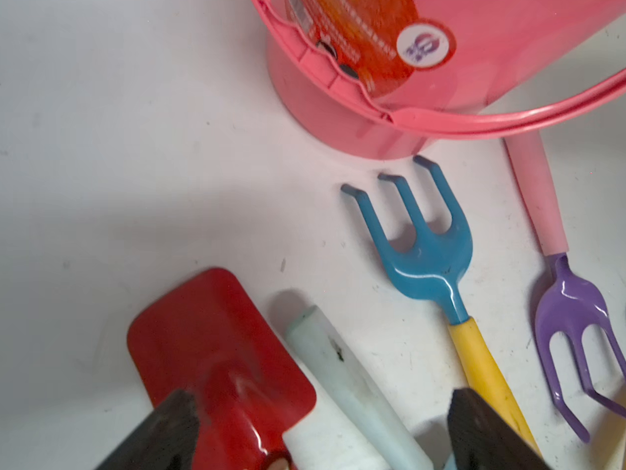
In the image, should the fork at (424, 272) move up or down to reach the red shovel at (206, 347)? Down.
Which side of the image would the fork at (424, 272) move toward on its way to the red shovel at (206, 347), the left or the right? Left.
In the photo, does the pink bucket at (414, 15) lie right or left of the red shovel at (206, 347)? Right.
